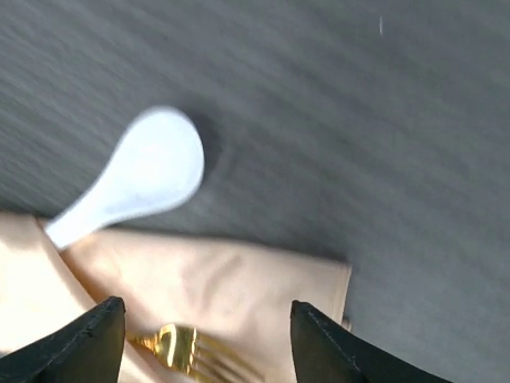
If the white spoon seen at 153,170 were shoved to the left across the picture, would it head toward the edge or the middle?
the edge
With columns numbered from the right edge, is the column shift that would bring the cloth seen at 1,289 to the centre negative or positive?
negative
